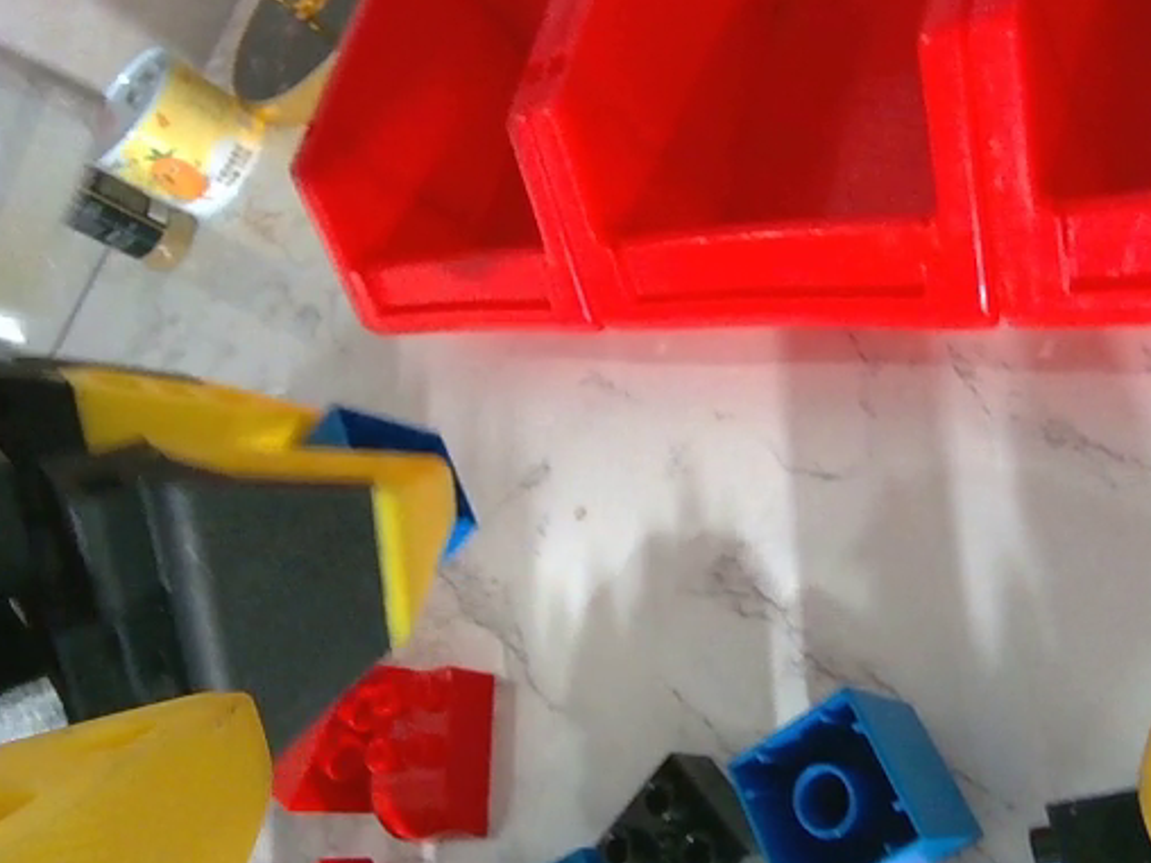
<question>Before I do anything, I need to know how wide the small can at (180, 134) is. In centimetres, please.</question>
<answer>It's about 9.6 cm across.</answer>
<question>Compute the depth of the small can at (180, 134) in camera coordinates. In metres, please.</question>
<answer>I'd estimate 0.487 m.</answer>
